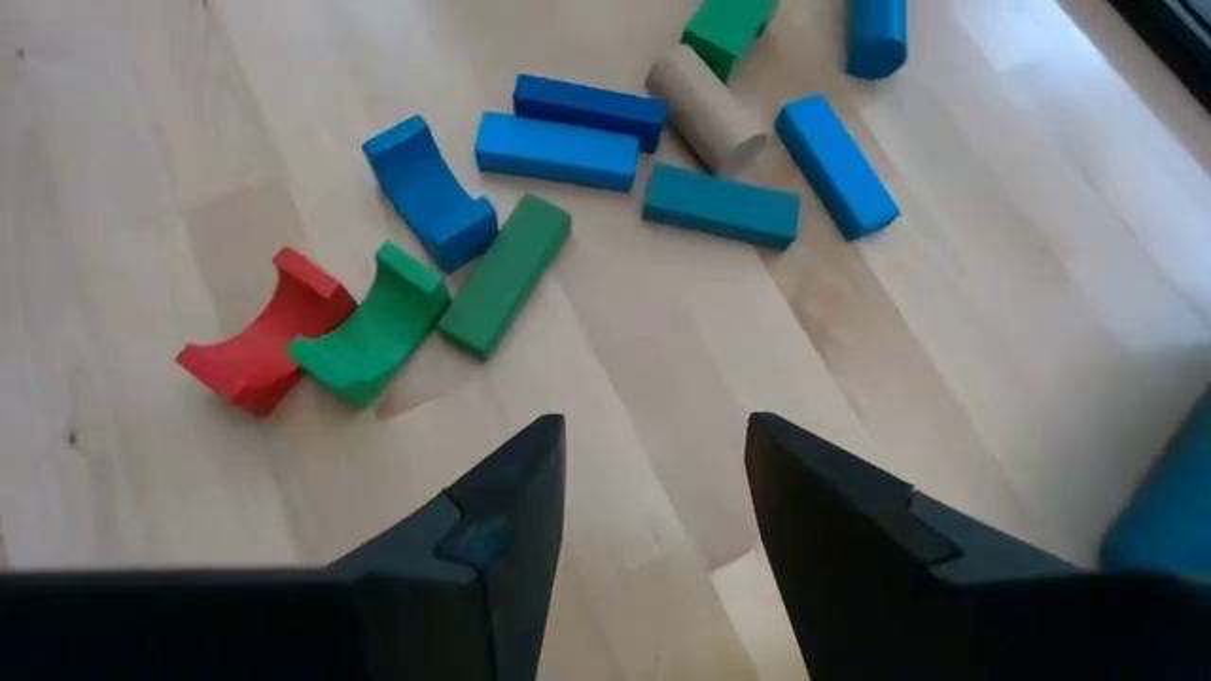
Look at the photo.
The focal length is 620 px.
1. Suppose someone exchanges the positions of the plain wood cylinder located at (704, 108) and the green bar; where would the plain wood cylinder located at (704, 108) sit relative to the green bar in the photo, right or left?
left
2. If y coordinates were measured upward from the bottom edge of the photo, which of the green bar or the plain wood cylinder located at (704, 108) would have the larger y?
the plain wood cylinder
3. Scanning the photo from top to bottom, do you reach the plain wood cylinder located at (704, 108) before the green bar?
yes
4. Sweeping the gripper from the image's left edge toward its right edge, which object does it meet first, the plain wood cylinder located at (704, 108) or the green bar?
the green bar
